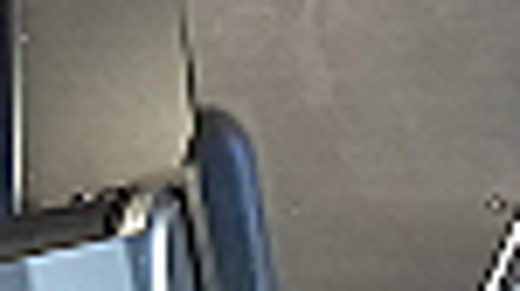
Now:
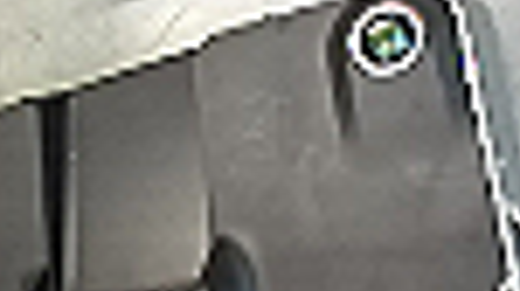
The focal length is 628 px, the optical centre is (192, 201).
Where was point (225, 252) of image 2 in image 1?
[213, 121]
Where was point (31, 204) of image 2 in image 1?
out of view
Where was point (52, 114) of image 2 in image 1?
out of view
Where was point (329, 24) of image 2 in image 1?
out of view
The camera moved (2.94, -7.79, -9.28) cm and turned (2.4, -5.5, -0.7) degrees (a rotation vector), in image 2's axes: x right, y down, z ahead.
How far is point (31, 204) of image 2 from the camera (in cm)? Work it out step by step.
In image 1: out of view, so can't triangulate
Depth by eye ≈ 66.1 cm
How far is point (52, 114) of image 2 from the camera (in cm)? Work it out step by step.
In image 1: out of view, so can't triangulate
Depth by eye ≈ 68.9 cm
